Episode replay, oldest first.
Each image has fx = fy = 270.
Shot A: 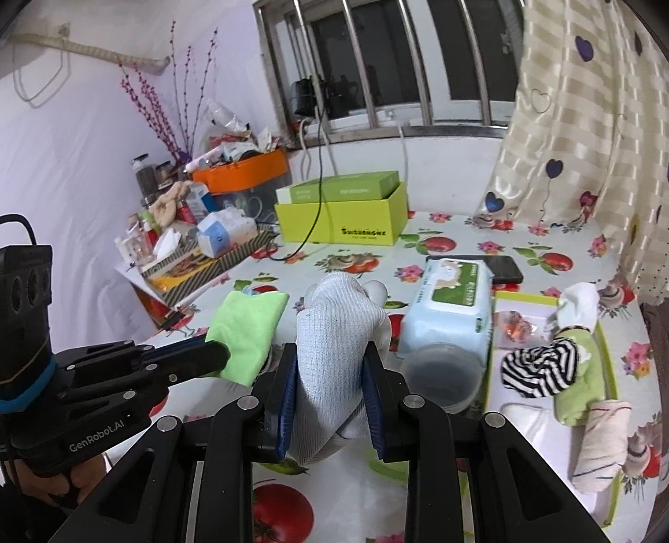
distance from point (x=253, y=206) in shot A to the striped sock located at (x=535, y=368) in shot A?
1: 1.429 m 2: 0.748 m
2
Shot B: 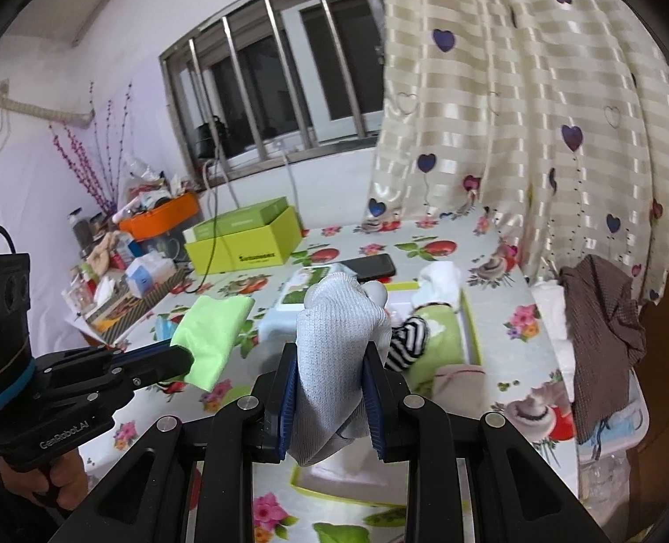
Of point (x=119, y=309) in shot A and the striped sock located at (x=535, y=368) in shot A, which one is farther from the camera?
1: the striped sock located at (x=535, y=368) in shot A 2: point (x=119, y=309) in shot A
2
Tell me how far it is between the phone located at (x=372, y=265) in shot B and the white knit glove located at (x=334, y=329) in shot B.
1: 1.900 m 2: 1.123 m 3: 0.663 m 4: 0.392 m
4
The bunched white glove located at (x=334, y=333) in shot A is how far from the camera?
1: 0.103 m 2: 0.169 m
1
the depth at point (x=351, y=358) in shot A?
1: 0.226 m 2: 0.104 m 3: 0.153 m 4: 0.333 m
2
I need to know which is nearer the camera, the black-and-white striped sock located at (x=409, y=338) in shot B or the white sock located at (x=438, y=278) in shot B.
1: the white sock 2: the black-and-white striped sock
2
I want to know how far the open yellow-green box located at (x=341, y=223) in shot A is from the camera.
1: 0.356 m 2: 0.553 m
2
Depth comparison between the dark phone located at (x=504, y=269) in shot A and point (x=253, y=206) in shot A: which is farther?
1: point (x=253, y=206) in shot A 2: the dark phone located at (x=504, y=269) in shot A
1
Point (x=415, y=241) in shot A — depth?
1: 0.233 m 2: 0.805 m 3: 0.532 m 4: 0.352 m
3
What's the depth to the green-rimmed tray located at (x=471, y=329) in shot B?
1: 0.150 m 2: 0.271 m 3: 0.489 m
2
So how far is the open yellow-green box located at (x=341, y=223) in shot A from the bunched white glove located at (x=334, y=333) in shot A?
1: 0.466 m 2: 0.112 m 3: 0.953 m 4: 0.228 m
1
